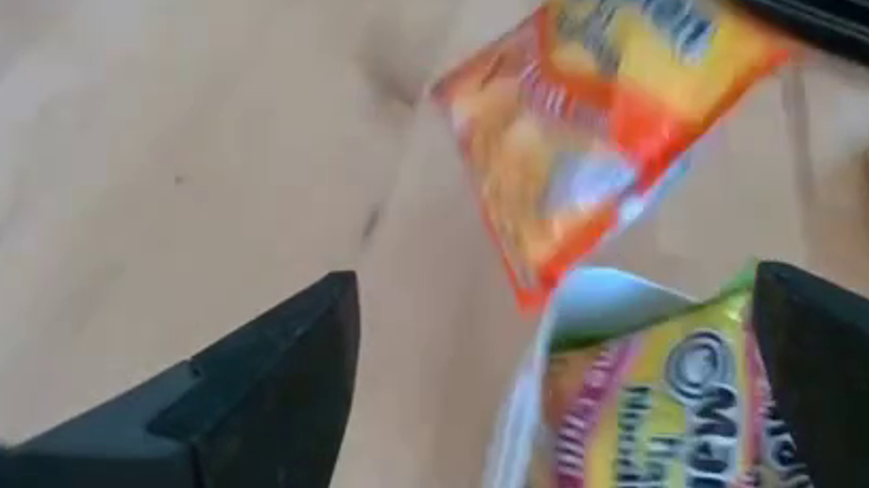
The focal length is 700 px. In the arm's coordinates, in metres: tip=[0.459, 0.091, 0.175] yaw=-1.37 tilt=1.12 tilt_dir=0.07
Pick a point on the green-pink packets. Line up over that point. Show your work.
Green-pink packets: pixel (674, 431)
Spot straight below the gripper: below the image
Error right in the image ~ 0.067 m
Error up in the image ~ 0.021 m
Image right, in the arm's axes = (cos(yaw), sin(yaw)) = (cos(-1.37), sin(-1.37)) = (0.199, -0.980)
Image up, in the arm's axes = (-sin(yaw), cos(yaw)) = (0.980, 0.199)
Move = error right * image right + error up * image up = 0.067 * (0.199, -0.980) + 0.021 * (0.980, 0.199) = (0.034, -0.061) m
Goal = tip + move = (0.459, 0.091) + (0.034, -0.061) = (0.493, 0.030) m
Distance to move = sqrt(0.034**2 + (-0.061)**2) = 0.070 m
Lined up before moving (within 0.02 m)? 0.070 >= 0.02, so no
